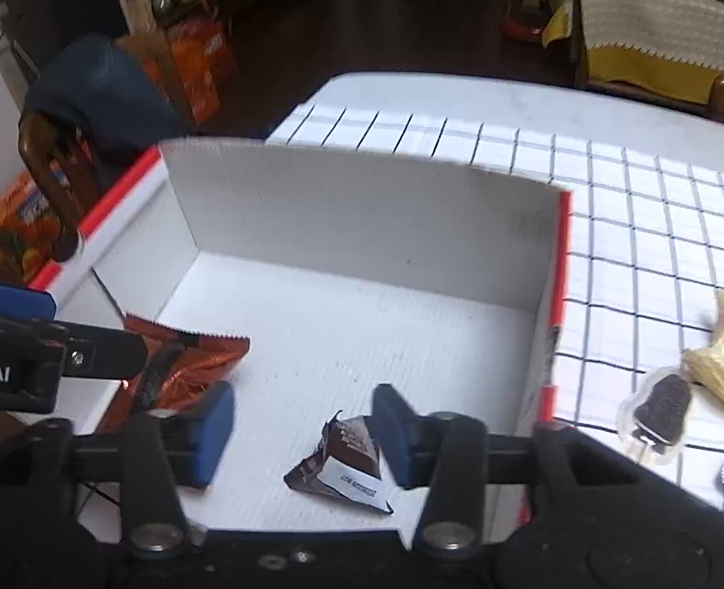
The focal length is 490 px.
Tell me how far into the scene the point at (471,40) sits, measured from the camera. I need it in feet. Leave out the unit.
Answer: 7.5
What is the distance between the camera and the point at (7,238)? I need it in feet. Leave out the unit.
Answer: 4.5
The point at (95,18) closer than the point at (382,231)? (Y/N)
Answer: N
